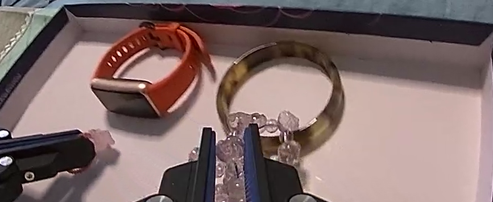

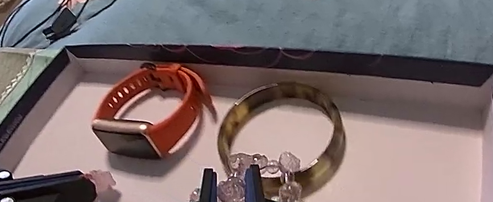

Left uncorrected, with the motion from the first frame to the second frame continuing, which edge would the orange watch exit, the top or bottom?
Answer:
Bottom
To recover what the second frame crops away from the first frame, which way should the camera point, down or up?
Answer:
Down
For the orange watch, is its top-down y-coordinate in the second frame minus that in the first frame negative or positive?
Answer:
Positive
